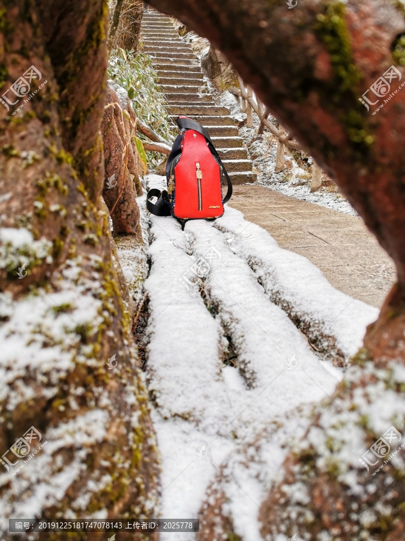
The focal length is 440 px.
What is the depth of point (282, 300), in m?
1.692
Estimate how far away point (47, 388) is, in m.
1.034
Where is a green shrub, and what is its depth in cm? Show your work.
Position in the image: (142, 94)
Edge pixels: (122, 48), (164, 157)
Apparent size = sqrt((164 - 122)**2 + (157 - 48)**2) = 117 px
Physical size ~ 124.1 cm
Depth = focal length * physical size / apparent size = 440 * 124.1 / 117 = 466.7 cm
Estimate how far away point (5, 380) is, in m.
1.014
